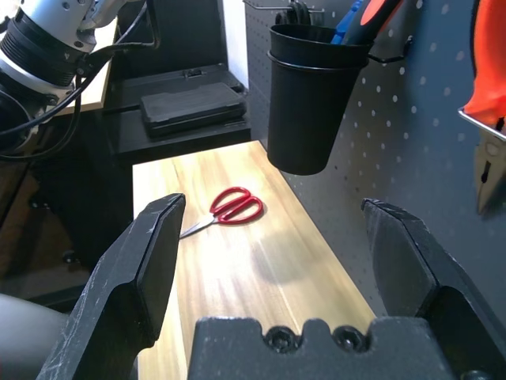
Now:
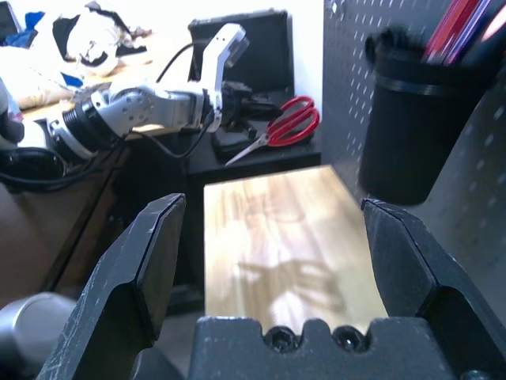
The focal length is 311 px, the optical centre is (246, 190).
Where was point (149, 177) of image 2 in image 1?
[74, 160]
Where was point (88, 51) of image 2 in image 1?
out of view
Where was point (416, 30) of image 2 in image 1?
[319, 8]
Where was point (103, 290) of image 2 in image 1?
on the gripper
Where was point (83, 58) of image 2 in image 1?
out of view
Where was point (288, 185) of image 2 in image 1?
[218, 162]
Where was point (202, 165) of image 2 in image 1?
[133, 143]
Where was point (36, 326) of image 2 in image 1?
out of view
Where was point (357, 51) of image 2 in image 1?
hidden
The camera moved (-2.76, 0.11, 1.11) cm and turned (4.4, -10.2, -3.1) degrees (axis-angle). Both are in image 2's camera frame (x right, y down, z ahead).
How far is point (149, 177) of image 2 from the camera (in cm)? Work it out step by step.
In image 1: (74, 160)
Lens distortion: small
Without the rotation = (74, 160) rotated by (-4.4, 10.2, 3.1) degrees = (142, 178)
Shift in x = 142 - 149 = -7 px, too small to triangulate
Depth: about 92.0 cm
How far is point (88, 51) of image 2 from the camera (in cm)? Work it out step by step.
In image 1: out of view, so can't triangulate
Depth: about 121.5 cm
